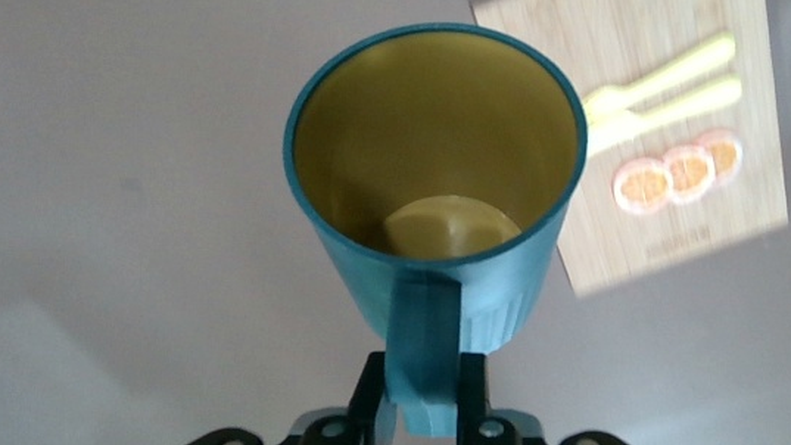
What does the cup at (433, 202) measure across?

0.073 m

